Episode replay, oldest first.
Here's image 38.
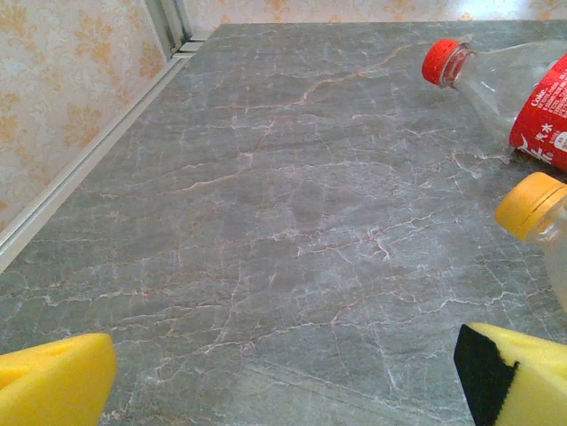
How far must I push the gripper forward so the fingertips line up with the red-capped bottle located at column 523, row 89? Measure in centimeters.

14.8 cm

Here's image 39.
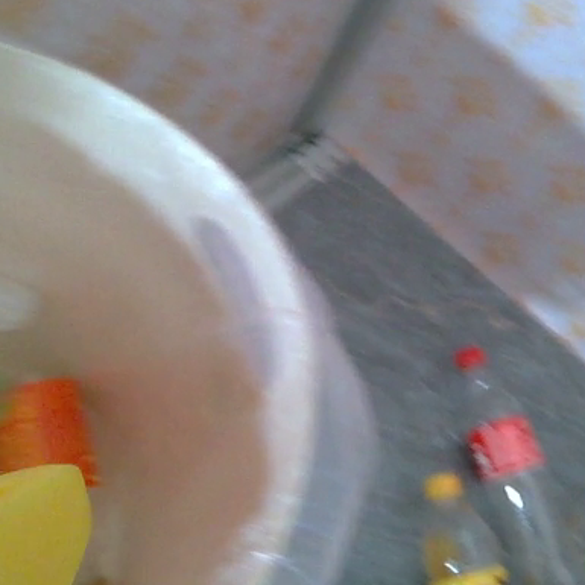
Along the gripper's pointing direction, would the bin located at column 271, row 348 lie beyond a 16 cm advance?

No

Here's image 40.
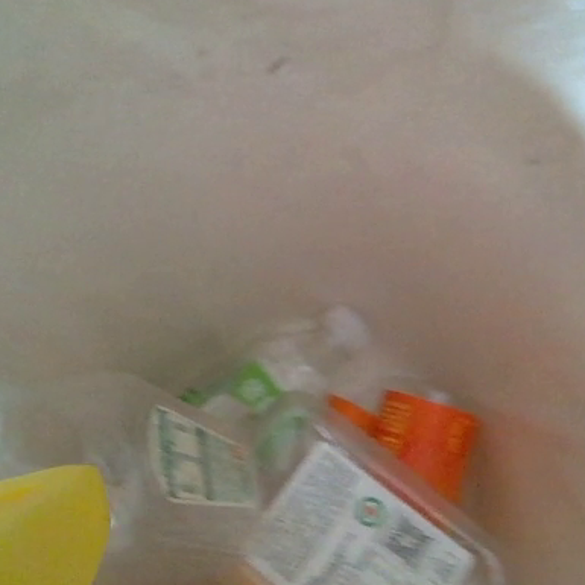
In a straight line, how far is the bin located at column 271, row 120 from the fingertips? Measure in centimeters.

13.5 cm

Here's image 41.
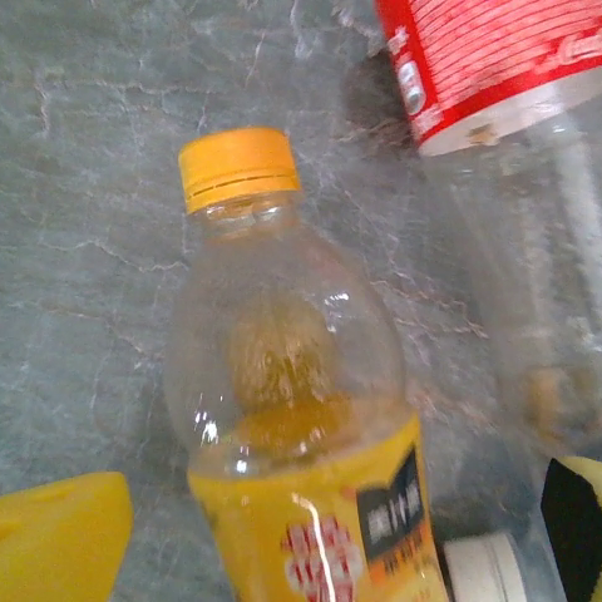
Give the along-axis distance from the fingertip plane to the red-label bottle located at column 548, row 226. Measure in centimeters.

6.5 cm

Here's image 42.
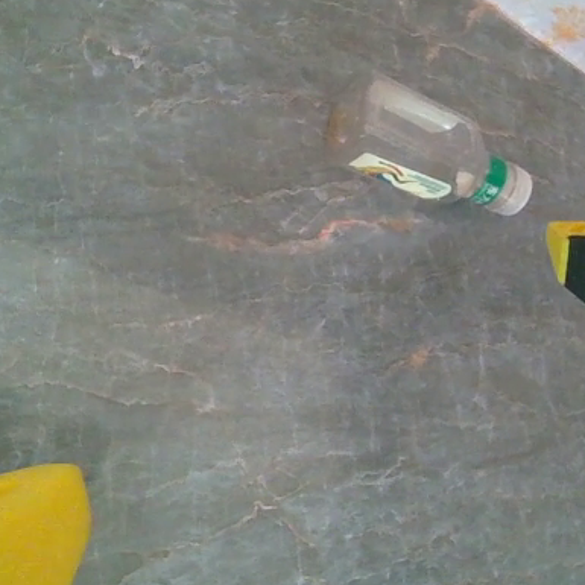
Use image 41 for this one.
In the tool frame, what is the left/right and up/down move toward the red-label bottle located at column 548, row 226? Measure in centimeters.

Right by 5.9 cm and up by 3.1 cm

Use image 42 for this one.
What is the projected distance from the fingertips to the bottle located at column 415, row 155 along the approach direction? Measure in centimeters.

33.8 cm

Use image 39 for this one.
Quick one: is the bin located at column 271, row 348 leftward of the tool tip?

Yes

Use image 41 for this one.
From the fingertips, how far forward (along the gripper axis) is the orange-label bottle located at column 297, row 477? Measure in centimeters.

1.0 cm

